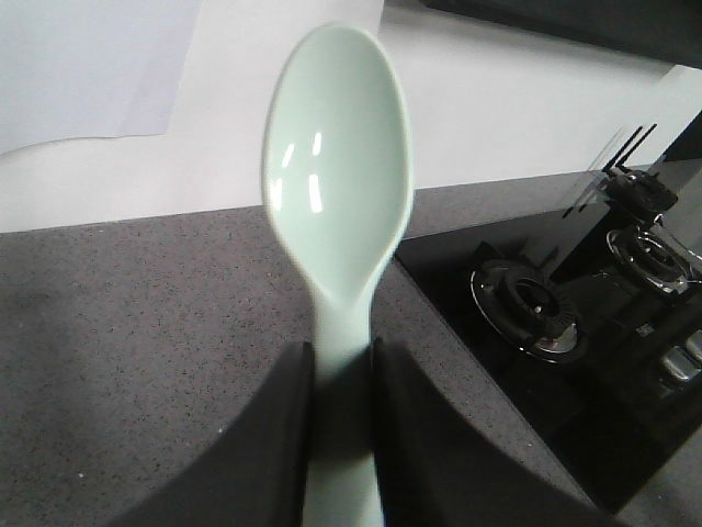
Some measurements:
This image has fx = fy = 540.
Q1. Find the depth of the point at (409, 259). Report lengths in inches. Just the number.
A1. 29.1

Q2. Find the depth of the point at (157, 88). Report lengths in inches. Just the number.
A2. 19.6

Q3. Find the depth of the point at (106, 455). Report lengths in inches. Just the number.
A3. 16.2

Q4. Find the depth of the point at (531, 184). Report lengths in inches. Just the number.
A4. 43.3

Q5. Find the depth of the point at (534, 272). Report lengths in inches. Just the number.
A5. 30.9

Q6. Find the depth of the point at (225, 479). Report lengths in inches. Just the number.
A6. 2.7

